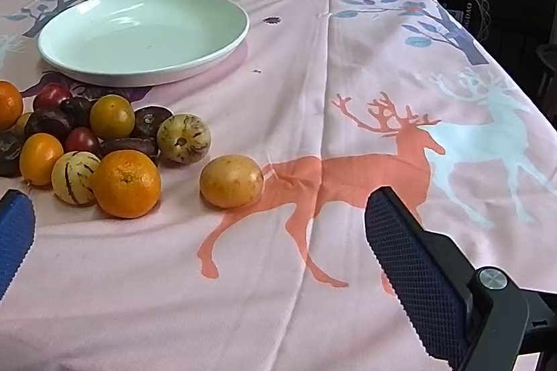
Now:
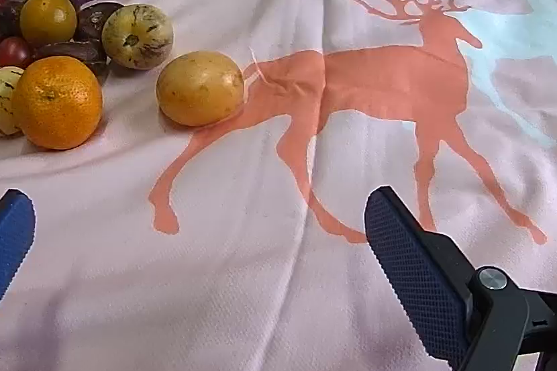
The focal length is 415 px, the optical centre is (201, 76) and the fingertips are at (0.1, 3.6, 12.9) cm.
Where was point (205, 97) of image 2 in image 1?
[237, 188]
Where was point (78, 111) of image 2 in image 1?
[146, 192]
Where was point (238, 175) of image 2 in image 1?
[257, 243]
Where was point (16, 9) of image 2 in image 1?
[84, 104]
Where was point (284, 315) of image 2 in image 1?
[289, 330]
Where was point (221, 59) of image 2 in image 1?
[248, 161]
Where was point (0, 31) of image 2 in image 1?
[70, 120]
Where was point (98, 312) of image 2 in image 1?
[162, 327]
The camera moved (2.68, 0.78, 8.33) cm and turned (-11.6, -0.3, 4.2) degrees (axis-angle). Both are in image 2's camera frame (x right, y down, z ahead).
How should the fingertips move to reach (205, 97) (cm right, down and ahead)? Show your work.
Same point in image 1: (237, 188)
Lens distortion: small
Without the rotation = (237, 188) rotated by (11.6, 0.3, -4.2) degrees = (243, 99)
Shift in x = 243 - 205 = 38 px
Pixels from centre = 243 - 201 = 42 px
Depth = (focal length · move right - pixels from centre · move ahead) / shift = (415 · 2.68 - 42 · 8.33) / 38 = (1112.2 - 349.86) / 38 = 762.34 / 38 = 20.1 cm
Right of the camera = (x - centre x) · depth / focal length = (205 - 201) · 20.1 / 415 = 0.2 cm
Down from the camera = (y - centre y) · depth / focal length = (97 - 76) · 20.1 / 415 = 1.0 cm
Offset = (right, down, depth) - fingertips = (0.2, 1.0, 20.1) - (0.1, 3.6, 12.9) = (0.1, -2.6, 7.2) cm
Between the fingers? no
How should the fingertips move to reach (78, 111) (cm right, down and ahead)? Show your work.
Same point in image 1: (146, 192)
Lens distortion: small
Without the rotation = (146, 192) rotated by (11.6, 0.3, -4.2) degrees = (155, 109)
Shift in x = 155 - 78 = 77 px
Pixels from centre = 155 - 201 = -46 px
Depth = (focal length · move right - pixels from centre · move ahead) / shift = (415 · 2.68 - (-46) · 8.33) / 77 = (1112.2 - (-383.18)) / 77 = 1495.38 / 77 = 19.4 cm
Right of the camera ≈ -5.9 cm
Down from the camera ≈ 1.7 cm
Offset = (right, down, depth) - fingertips = (-5.9, 1.7, 19.4) - (0.1, 3.6, 12.9) = (-6.0, -1.9, 6.5) cm
Between the fingers? no
